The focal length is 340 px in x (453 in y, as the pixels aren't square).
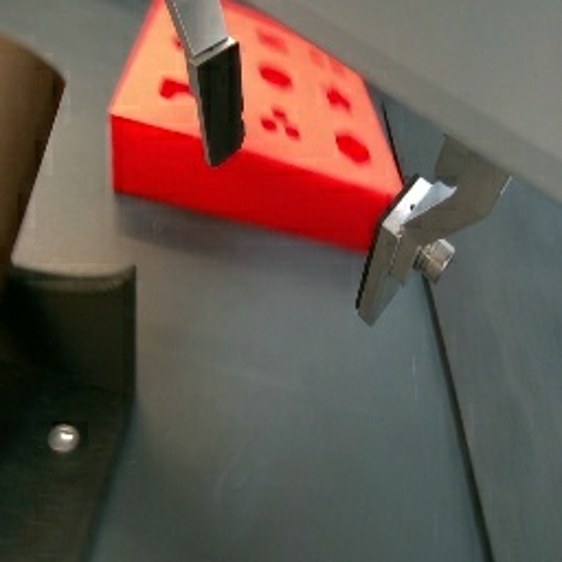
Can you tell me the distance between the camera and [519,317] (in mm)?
245

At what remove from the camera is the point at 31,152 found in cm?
12.9

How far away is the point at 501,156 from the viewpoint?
0.221ft

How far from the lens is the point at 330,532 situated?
17.8cm

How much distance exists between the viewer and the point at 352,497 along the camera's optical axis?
19.1 cm

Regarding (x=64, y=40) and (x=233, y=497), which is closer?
(x=233, y=497)

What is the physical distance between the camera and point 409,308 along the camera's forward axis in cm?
28.9

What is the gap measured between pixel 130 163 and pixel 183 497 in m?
0.175

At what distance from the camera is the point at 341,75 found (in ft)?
1.258

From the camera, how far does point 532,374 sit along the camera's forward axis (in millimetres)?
222

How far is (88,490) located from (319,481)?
115 millimetres

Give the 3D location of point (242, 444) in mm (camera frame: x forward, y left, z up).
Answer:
(189, 18, -68)

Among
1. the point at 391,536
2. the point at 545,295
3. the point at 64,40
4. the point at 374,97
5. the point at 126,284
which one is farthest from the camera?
the point at 374,97

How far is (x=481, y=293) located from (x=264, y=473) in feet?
0.667

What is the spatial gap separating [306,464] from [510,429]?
0.435 ft

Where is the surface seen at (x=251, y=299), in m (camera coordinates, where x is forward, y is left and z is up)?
(0.244, 0.017, -0.010)

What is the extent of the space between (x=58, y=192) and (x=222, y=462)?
0.186 m

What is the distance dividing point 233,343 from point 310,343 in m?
0.055

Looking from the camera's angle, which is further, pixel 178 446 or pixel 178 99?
pixel 178 99

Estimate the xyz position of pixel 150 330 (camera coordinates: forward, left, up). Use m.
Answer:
(0.208, 0.076, -0.023)

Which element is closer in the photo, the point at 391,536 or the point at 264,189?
the point at 391,536

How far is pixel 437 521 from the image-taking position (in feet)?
0.649

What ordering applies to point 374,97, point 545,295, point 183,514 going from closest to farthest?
point 183,514, point 545,295, point 374,97
